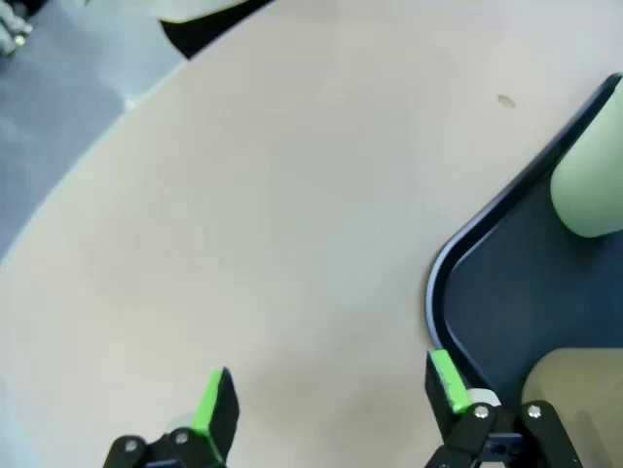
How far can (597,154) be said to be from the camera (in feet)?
0.481

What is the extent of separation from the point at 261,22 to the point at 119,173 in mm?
206

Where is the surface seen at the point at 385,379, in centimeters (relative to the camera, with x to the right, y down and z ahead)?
(5.1, 9.5, 22.5)

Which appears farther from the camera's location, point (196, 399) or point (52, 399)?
point (52, 399)

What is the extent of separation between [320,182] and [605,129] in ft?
0.650

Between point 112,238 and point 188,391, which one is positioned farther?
point 112,238

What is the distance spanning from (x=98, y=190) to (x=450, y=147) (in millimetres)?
322

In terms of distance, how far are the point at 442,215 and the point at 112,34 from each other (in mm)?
2155

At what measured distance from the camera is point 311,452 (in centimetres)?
22.3

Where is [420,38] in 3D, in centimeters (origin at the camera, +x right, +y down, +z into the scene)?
(9.8, -18.0, 27.3)

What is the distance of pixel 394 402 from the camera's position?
8.68 inches

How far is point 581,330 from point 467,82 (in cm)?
21.6

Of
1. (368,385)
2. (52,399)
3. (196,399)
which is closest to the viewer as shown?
(368,385)

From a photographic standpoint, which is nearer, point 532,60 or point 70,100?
point 532,60

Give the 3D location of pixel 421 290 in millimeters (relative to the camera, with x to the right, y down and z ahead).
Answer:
(75, 35, 233)

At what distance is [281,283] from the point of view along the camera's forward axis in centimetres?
25.3

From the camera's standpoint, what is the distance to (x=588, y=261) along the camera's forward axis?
0.208 meters

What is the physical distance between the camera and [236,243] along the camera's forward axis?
0.266 m

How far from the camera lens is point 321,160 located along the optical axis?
0.872 feet

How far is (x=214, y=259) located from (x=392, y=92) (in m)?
0.195

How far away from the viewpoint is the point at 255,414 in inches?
9.31

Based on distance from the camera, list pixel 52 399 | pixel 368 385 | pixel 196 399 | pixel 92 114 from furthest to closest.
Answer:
pixel 92 114 → pixel 52 399 → pixel 196 399 → pixel 368 385

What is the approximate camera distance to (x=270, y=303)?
251 millimetres
